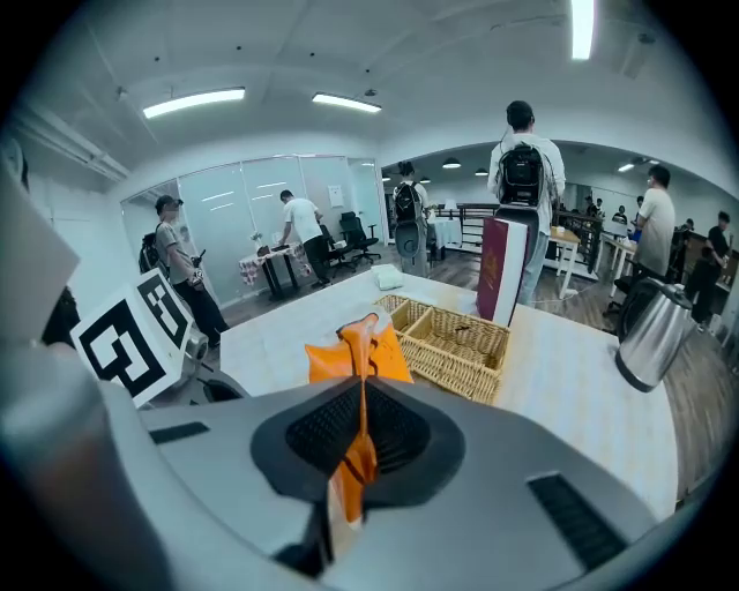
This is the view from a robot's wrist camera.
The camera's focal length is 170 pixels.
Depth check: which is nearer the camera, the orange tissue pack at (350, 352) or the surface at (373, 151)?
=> orange tissue pack at (350, 352)
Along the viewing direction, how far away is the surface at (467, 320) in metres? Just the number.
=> 0.34
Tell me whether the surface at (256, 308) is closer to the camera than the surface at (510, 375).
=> Nope
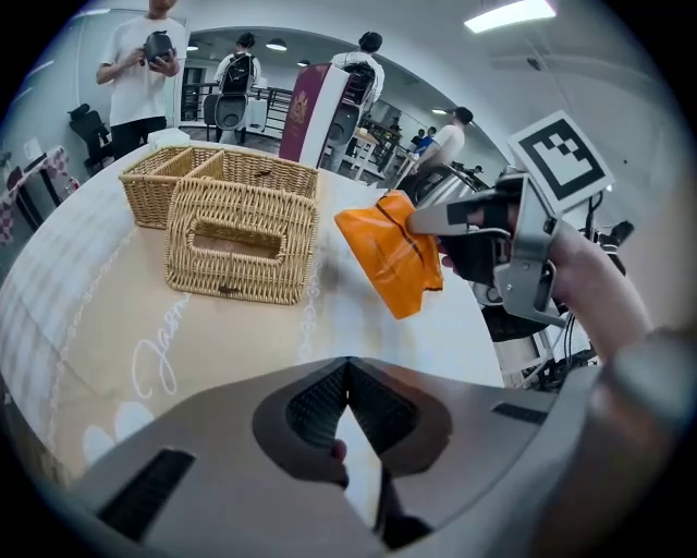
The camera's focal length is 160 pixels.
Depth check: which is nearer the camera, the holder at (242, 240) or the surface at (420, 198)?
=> holder at (242, 240)
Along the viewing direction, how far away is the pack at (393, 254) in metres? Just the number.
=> 0.18
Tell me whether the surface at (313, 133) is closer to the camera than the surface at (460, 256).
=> Nope
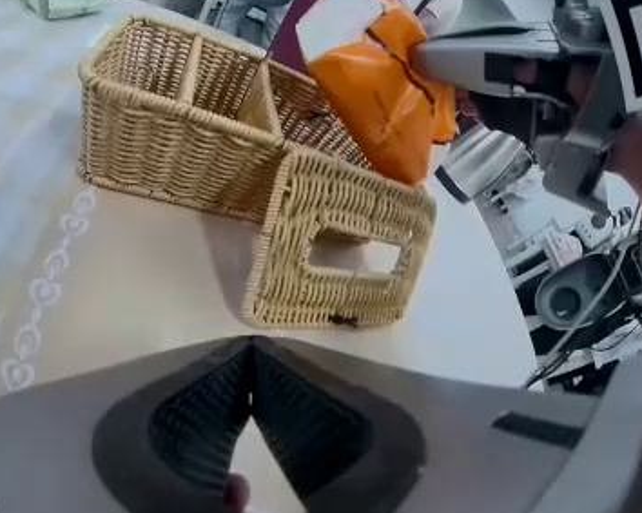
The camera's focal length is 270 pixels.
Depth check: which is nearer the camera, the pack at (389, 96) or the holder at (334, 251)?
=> pack
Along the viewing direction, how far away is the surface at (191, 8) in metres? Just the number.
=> 1.83
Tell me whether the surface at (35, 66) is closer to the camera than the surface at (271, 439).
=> Nope
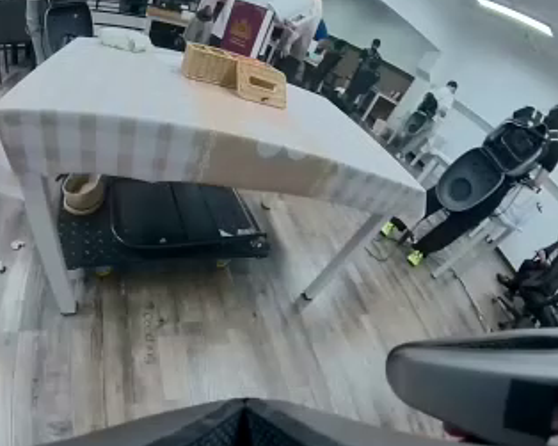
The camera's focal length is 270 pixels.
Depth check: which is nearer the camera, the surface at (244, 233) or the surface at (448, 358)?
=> surface at (448, 358)
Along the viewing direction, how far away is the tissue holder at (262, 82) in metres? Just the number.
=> 0.83
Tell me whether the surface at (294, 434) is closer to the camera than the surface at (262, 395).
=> Yep
